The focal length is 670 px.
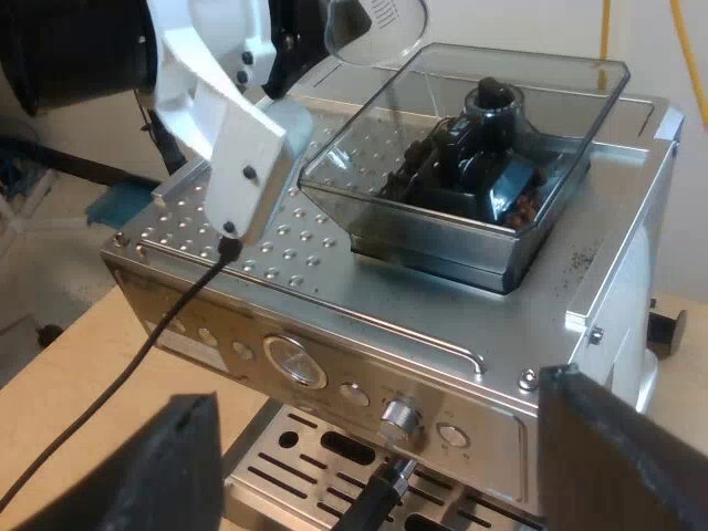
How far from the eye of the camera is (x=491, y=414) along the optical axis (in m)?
0.324

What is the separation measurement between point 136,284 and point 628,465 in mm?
409

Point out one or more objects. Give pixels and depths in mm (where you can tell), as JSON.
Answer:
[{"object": "drip grate", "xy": [299, 476], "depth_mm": 610}, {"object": "dark handle", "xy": [371, 503], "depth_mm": 463}, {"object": "espresso machine", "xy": [332, 321], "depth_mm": 364}, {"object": "wooden table", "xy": [66, 365], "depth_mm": 841}, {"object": "knob", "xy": [398, 418], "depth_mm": 365}, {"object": "glass", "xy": [376, 28]}]

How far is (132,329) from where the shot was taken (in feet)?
2.849

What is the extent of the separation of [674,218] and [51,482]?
3.631ft

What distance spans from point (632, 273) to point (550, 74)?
135 millimetres

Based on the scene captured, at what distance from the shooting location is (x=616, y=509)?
88mm

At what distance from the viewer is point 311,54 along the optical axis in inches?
13.58

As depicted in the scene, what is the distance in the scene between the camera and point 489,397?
0.317 metres

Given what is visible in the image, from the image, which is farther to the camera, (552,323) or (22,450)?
(22,450)

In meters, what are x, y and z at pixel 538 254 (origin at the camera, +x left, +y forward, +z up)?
(-0.097, 0.375, 0.013)

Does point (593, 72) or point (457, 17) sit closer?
point (593, 72)

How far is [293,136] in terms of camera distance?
26.7 centimetres

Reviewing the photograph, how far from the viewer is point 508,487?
364mm

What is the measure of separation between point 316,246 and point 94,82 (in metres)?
0.171

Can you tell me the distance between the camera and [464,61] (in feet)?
1.473

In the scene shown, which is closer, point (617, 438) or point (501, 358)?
point (617, 438)

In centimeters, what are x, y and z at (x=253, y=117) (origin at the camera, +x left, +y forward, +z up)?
(4.2, 26.1, 6.2)
